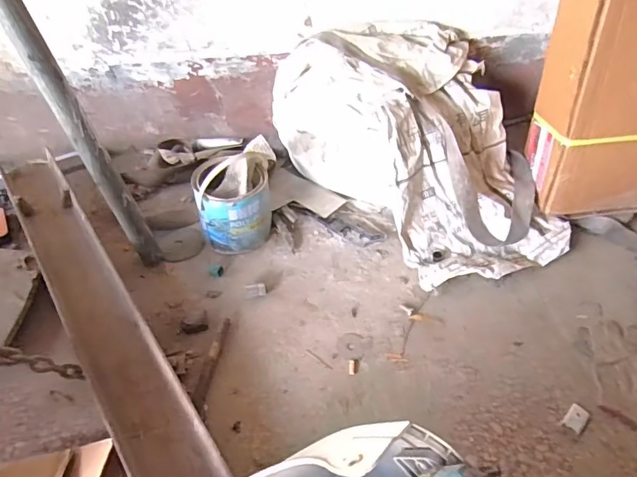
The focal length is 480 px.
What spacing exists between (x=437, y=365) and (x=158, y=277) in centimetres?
59.0

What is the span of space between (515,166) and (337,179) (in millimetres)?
455

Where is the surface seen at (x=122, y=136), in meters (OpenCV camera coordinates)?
(-0.522, -0.272, 1.281)

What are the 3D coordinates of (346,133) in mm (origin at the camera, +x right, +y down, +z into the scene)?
(63, -235, 1069)

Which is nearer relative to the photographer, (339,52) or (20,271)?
(20,271)

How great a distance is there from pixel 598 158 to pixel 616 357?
19.22 inches

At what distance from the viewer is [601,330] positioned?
36.40 inches

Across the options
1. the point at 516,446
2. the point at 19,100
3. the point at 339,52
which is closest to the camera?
the point at 516,446

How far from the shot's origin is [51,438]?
784 mm

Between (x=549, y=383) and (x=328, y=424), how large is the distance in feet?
1.320

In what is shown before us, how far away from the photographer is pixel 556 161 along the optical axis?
1.056m

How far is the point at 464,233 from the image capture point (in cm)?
107.2

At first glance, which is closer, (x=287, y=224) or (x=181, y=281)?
(x=181, y=281)

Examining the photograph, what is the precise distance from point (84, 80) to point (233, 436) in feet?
2.975

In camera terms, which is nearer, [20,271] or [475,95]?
[20,271]

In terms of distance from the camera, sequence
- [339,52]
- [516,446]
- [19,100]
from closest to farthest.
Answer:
[516,446]
[339,52]
[19,100]

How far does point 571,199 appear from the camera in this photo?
45.76 inches

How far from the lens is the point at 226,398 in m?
0.823

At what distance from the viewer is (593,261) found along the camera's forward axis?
103.5 cm

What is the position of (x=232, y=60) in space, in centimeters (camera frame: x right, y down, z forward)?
(-21.5, -44.5, 119.6)

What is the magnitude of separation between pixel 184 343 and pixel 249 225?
28.5 cm

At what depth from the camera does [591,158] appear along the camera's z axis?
1129mm

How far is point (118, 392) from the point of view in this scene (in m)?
0.800
